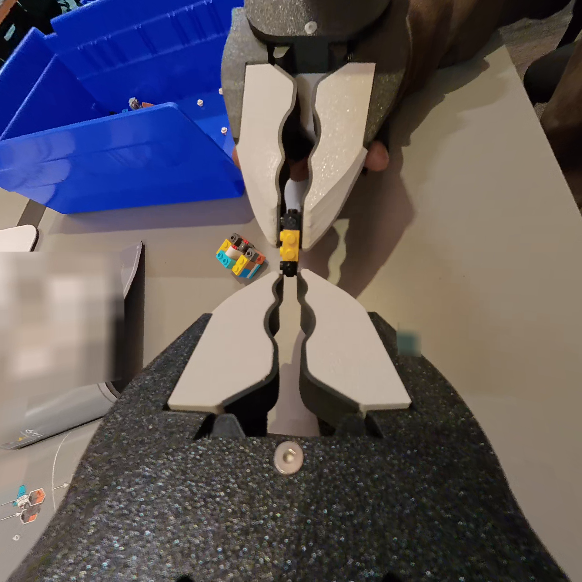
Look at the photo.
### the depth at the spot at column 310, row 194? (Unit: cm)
11.9

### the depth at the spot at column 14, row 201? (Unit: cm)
37.6

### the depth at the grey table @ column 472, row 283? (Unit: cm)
17.0

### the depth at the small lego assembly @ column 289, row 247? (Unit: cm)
12.5

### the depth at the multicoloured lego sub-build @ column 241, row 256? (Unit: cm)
20.1

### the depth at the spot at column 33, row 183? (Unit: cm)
26.1

